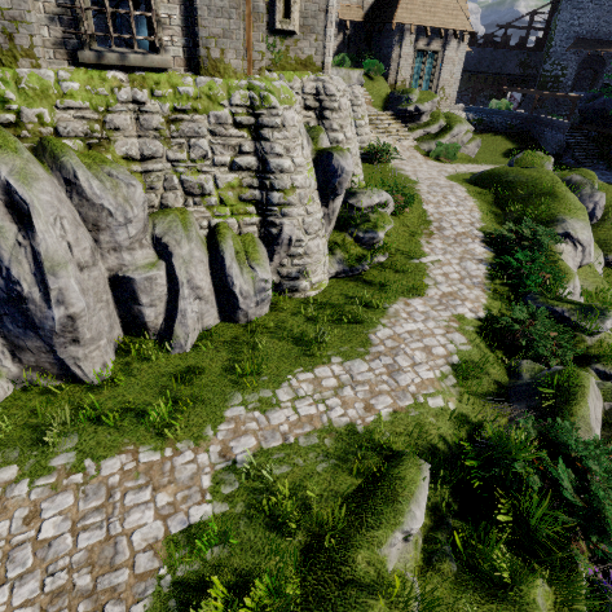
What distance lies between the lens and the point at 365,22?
94.0ft

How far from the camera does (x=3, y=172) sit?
22.5 feet

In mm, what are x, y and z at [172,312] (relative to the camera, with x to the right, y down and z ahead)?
(-2904, 112, 9174)

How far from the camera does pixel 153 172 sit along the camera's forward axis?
911cm

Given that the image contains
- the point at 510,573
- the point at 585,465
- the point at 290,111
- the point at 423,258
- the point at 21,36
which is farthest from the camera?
the point at 423,258

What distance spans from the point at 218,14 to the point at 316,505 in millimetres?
9453

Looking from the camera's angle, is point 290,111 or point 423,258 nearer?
point 290,111

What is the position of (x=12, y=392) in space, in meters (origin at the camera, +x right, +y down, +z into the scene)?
(-5.38, 1.56, 7.88)

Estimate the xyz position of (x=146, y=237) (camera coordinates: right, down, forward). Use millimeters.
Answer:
(-3417, -1502, 8945)

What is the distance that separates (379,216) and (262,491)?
9461mm

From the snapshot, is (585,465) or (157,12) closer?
(585,465)

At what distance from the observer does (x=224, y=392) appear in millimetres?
8213

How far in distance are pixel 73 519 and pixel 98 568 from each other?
35.2 inches

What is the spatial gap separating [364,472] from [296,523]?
54.2 inches

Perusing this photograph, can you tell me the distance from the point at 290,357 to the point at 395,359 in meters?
2.33

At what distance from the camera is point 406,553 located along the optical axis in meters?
6.00

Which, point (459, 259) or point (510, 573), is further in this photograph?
point (459, 259)

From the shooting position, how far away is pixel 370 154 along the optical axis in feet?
70.2

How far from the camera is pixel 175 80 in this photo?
28.4 ft

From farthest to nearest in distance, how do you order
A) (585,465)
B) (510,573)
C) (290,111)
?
1. (290,111)
2. (585,465)
3. (510,573)

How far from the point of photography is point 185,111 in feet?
28.9

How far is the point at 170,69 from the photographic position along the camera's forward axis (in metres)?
8.72

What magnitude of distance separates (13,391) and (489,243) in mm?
14022
